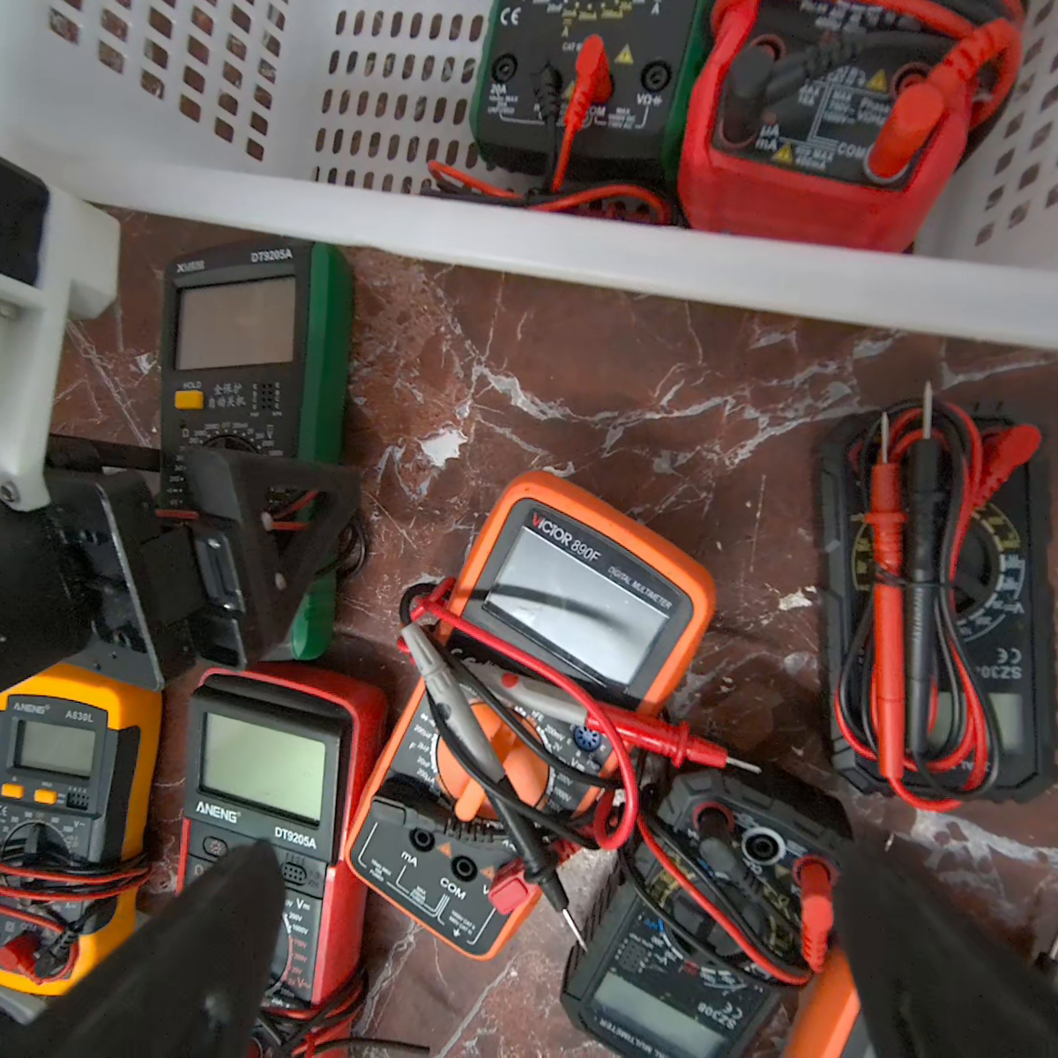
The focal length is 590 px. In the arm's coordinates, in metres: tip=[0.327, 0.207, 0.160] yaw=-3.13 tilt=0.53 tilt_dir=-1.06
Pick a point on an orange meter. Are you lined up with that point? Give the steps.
Orange meter: pixel (580, 596)
Spot straight below the gripper: (644, 693)
Error right in the picture ~ -0.021 m
Error up in the picture ~ 0.030 m
Picture right, in the arm's axes = (cos(yaw), sin(yaw)) = (cos(-3.13), sin(-3.13)) = (-1.000, -0.012)
Picture up, in the arm's axes = (-sin(yaw), cos(yaw)) = (0.012, -1.000)
Move = error right * picture right + error up * picture up = -0.021 * (-1.000, -0.012) + 0.030 * (0.012, -1.000) = (0.021, -0.030) m
Goal = tip + move = (0.327, 0.207) + (0.021, -0.030) = (0.348, 0.177) m
Length of the move = sqrt(0.021**2 + (-0.030)**2) = 0.037 m
Lined up (within 0.02 m)? 0.037 >= 0.02, so no
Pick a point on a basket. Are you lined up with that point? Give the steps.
Basket: pixel (643, 274)
Spot straight below the gripper: (644, 693)
Error right in the picture ~ 0.007 m
Error up in the picture ~ 0.105 m
Picture right, in the arm's axes = (cos(yaw), sin(yaw)) = (cos(-3.13), sin(-3.13)) = (-1.000, -0.012)
Picture up, in the arm's axes = (-sin(yaw), cos(yaw)) = (0.012, -1.000)
Move = error right * picture right + error up * picture up = 0.007 * (-1.000, -0.012) + 0.105 * (0.012, -1.000) = (-0.006, -0.105) m
Goal = tip + move = (0.327, 0.207) + (-0.006, -0.105) = (0.321, 0.102) m
Length of the move = sqrt((-0.006)**2 + (-0.105)**2) = 0.105 m
Lined up (within 0.02 m)? 0.105 >= 0.02, so no
